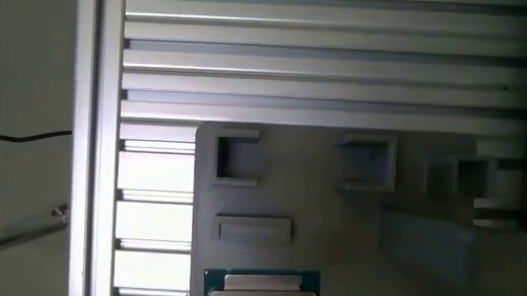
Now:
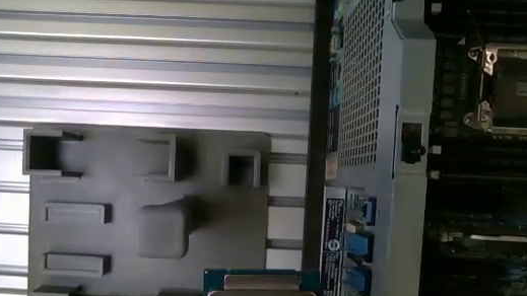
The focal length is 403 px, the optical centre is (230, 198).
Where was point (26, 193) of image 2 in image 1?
[189, 204]
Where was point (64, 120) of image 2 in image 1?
[234, 118]
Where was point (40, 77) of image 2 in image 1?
[205, 67]
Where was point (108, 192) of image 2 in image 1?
[289, 203]
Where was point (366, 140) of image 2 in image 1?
out of view
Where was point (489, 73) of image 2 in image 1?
out of view
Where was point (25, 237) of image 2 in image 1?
[187, 257]
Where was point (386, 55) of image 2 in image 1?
out of view
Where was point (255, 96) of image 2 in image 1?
[461, 92]
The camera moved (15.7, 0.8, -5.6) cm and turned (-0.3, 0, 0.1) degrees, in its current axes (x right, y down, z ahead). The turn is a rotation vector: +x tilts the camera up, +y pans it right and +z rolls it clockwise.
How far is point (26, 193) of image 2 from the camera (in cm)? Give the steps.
Match in image 1: (189, 204)
Lens distortion: small
Corrected for the turn = (189, 204) rotated by (0.3, 0, -0.1) degrees = (189, 202)
Parallax in x = 189 - 26 = 163 px
Pixels from centre = 189 - 230 = -41 px
Depth = (focal length * move right - pixels from centre * move ahead) / parallax = (403 * 15.7 - (-41) * (-5.6)) / 163 = (6327.1 - 229.6) / 163 = 6097.5 / 163 = 37.4 cm
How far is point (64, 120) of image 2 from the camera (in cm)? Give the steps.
Match in image 1: (234, 118)
Lens distortion: small
Corrected for the turn = (234, 118) rotated by (0.3, 0, -0.1) degrees = (234, 116)
Parallax in x = 234 - 64 = 170 px
Pixels from centre = 234 - 230 = 4 px
Depth = (focal length * move right - pixels from centre * move ahead) / parallax = (403 * 15.7 - 4 * (-5.6)) / 170 = (6327.1 - (-22.4)) / 170 = 6349.5 / 170 = 37.4 cm
